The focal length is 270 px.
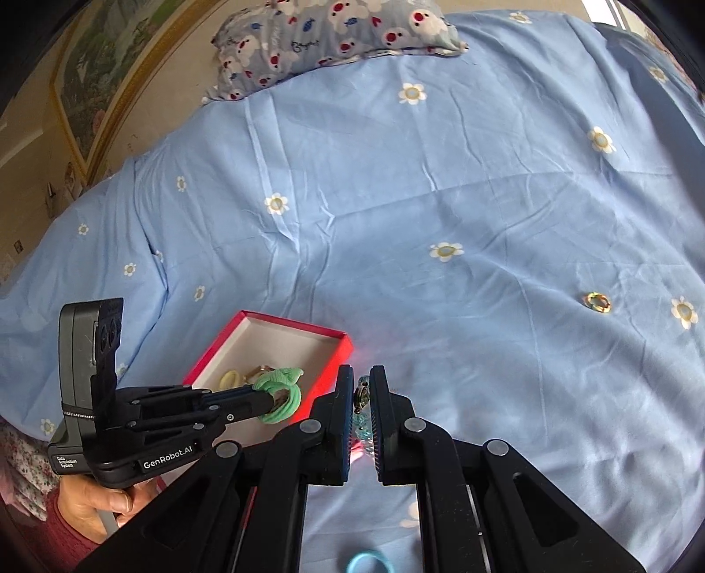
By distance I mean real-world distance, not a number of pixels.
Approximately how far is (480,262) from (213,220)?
1.856ft

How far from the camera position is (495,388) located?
0.653ft

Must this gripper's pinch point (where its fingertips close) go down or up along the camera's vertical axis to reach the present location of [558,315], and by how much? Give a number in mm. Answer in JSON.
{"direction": "up", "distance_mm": 24}

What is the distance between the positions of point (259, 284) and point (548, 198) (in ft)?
1.738

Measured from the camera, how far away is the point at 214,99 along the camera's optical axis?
0.454 m

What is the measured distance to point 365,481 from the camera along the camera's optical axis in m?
0.190

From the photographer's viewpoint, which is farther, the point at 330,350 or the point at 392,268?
the point at 392,268

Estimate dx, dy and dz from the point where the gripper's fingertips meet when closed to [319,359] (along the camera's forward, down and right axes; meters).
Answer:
(0.183, 0.030, -0.047)

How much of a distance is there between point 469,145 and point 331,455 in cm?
44.2

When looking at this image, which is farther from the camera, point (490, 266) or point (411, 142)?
point (411, 142)

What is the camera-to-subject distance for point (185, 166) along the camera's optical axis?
1.685 feet

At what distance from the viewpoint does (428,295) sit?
0.306m

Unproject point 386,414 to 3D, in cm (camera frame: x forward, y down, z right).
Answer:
(8.0, 3.5, 0.9)

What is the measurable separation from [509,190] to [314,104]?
1.237 feet

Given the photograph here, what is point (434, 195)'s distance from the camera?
15.30 inches

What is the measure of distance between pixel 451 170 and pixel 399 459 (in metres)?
0.417

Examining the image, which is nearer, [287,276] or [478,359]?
[478,359]

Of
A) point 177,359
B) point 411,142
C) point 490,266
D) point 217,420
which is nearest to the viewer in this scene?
point 217,420

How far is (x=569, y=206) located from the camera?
276 mm

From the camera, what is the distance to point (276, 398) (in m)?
0.188

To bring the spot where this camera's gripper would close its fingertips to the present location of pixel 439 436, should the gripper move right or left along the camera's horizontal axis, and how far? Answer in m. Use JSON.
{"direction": "right", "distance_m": 0.022}

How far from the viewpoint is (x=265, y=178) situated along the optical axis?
1.555 ft

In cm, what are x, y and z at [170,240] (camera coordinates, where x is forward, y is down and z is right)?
(64.9, -18.4, -55.6)

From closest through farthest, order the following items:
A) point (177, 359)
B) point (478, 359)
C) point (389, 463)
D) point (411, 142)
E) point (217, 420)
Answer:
point (389, 463)
point (217, 420)
point (478, 359)
point (411, 142)
point (177, 359)

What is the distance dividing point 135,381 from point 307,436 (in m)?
0.699

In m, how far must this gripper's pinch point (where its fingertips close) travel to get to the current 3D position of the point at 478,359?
0.142

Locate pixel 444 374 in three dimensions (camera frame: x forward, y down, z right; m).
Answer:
(0.233, 0.066, 0.079)
